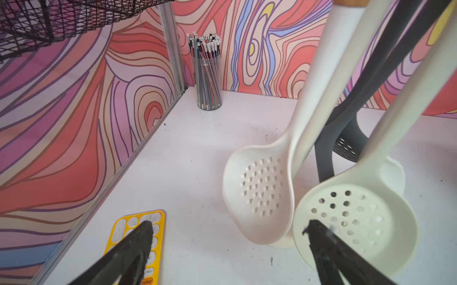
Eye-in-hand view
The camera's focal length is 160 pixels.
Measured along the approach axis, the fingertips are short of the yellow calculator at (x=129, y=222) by 5 inches.
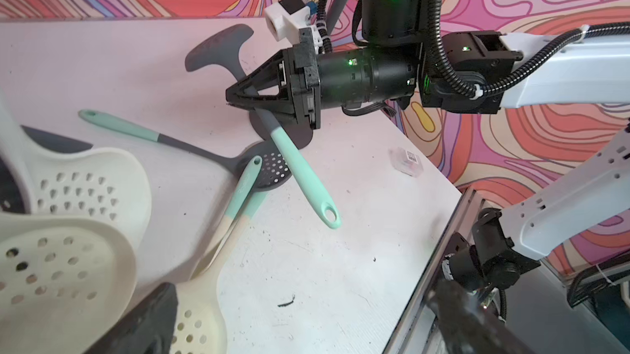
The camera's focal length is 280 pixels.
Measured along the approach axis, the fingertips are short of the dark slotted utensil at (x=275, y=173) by 12 inches.
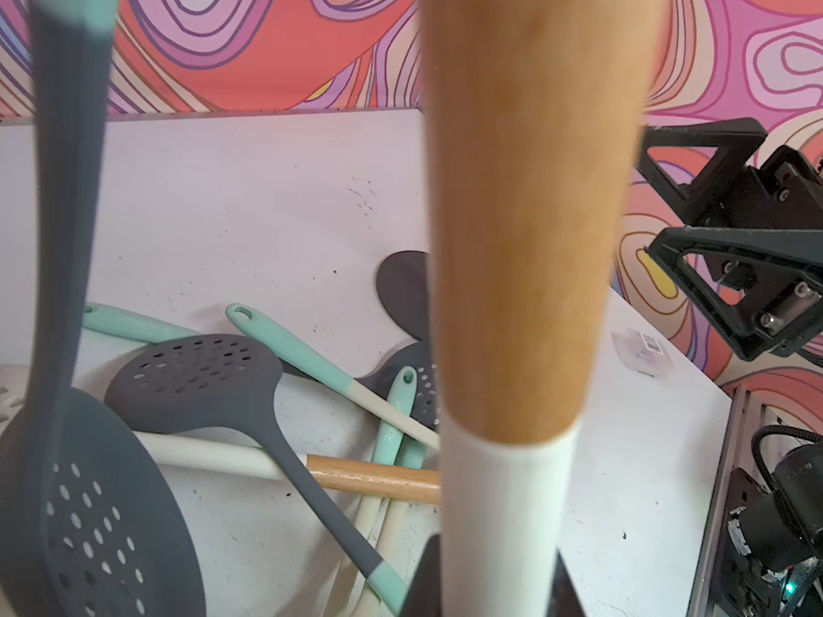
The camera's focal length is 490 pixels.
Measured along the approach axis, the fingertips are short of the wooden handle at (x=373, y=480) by 7 inches.
